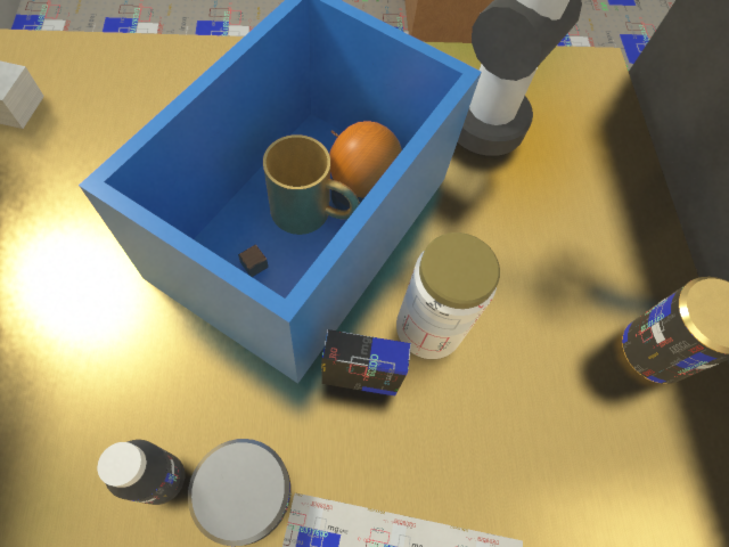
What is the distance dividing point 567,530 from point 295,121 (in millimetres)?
522

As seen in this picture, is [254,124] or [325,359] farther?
[254,124]

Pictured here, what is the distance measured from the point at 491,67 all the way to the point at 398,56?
111 millimetres

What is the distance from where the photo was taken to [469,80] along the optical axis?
497 millimetres

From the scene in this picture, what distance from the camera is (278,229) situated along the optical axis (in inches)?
23.83

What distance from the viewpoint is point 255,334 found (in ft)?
1.548

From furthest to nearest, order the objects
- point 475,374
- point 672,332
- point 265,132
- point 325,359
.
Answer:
point 265,132
point 475,374
point 672,332
point 325,359

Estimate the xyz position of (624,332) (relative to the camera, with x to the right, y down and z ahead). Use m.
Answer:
(0.278, 0.063, 0.578)

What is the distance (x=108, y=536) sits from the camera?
1.527ft

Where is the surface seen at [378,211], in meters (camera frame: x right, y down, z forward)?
(0.012, -0.050, 0.440)

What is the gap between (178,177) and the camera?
505 millimetres

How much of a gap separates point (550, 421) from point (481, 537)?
131 millimetres

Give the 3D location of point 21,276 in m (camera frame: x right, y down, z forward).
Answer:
(-0.356, 0.003, 0.562)

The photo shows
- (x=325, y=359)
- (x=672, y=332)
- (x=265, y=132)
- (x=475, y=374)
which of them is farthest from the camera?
(x=265, y=132)

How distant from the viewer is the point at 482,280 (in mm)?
434

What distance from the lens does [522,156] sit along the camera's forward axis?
0.680 meters

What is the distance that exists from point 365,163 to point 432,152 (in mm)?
76

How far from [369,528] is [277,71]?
0.451m

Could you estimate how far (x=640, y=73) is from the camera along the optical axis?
806mm

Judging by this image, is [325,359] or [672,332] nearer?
[325,359]

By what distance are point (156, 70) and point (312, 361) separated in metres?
0.440

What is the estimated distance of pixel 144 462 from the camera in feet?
1.308
